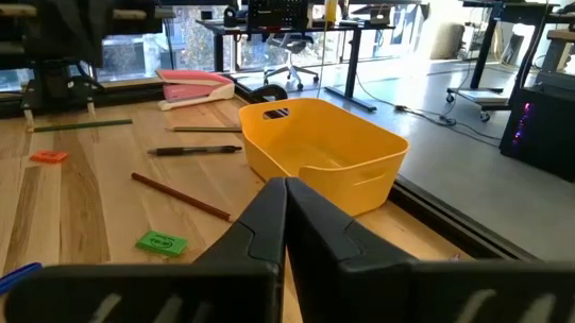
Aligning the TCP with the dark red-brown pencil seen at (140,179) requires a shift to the left.
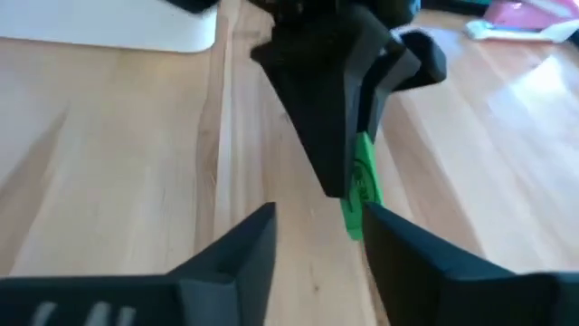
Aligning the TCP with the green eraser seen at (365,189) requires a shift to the right.
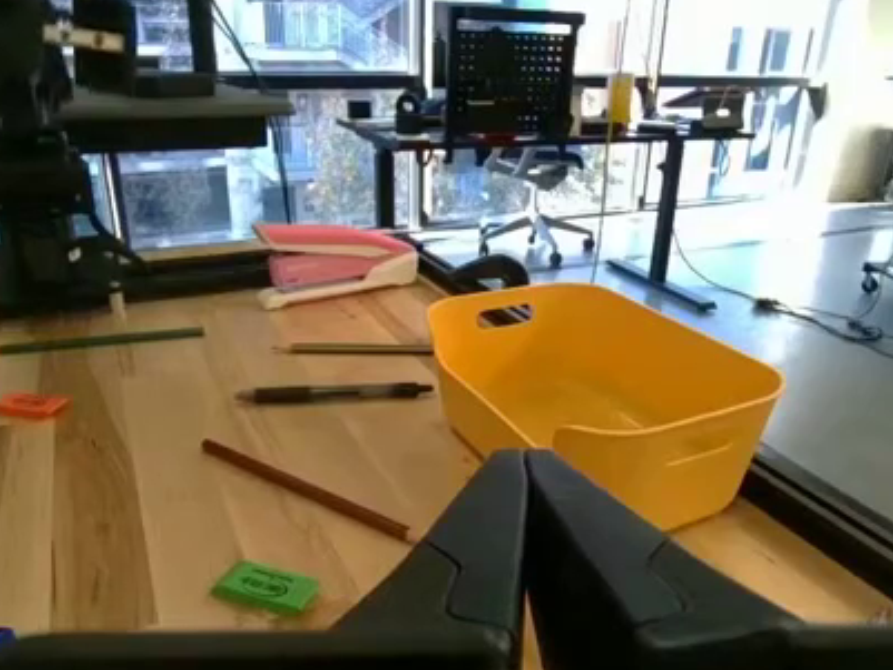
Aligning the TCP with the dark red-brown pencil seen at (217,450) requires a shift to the left.
